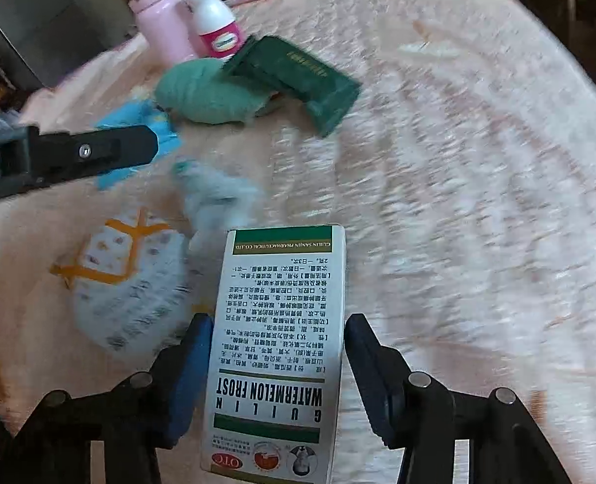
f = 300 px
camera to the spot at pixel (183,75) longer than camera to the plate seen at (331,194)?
The camera can't see the plate from here.

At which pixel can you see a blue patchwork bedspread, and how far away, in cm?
This photo doesn't show any blue patchwork bedspread.

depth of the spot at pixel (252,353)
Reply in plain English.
It's about 10.1 cm away.

